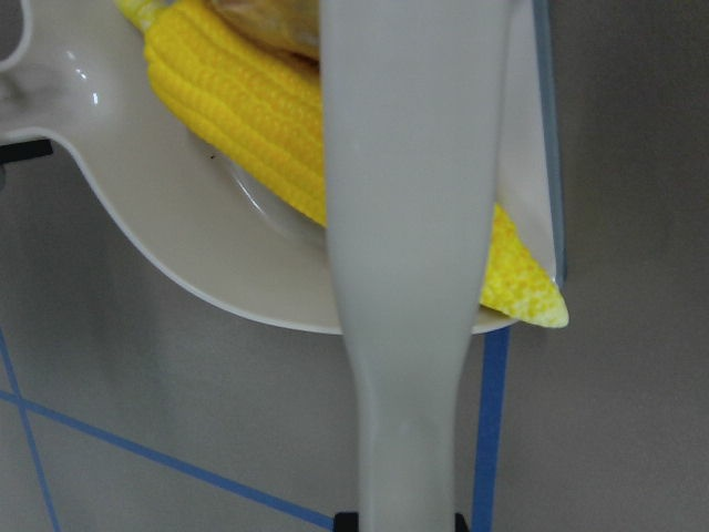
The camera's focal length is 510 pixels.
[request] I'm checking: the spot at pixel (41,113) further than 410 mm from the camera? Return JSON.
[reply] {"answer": false}
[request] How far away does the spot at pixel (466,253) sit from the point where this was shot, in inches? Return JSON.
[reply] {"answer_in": 4.0}
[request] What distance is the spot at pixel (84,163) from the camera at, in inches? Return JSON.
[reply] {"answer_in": 7.8}
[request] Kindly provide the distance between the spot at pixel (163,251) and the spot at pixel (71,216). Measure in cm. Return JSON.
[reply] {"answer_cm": 16.5}
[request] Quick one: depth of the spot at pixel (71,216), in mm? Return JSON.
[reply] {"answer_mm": 325}
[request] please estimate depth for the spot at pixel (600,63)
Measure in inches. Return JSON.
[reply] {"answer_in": 6.7}
